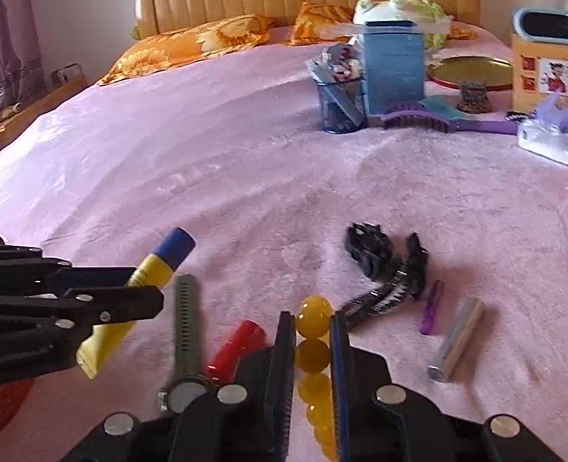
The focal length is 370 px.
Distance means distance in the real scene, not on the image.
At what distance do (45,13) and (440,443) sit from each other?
2.950 meters

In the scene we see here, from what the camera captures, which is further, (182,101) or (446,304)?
(182,101)

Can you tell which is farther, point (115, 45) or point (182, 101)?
point (115, 45)

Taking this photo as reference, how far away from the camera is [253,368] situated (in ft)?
0.299

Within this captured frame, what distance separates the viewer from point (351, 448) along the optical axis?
0.215ft

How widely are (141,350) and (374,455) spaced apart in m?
0.275

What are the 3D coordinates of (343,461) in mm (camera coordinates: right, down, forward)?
(11, 47, 65)

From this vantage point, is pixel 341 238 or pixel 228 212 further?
pixel 228 212

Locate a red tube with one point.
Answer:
(235, 350)

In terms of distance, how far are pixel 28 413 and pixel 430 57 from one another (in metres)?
1.156

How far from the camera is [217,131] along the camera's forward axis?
0.658m

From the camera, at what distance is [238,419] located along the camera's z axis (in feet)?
0.239

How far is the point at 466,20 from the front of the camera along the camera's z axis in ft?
4.506

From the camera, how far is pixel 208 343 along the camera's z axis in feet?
0.983

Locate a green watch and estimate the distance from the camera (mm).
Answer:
(183,335), 304 mm

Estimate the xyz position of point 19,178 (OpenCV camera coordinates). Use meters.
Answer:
(-0.655, -0.126, 0.734)

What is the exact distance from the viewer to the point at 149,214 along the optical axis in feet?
1.514

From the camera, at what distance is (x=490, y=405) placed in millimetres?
209

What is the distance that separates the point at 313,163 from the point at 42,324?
0.452 metres
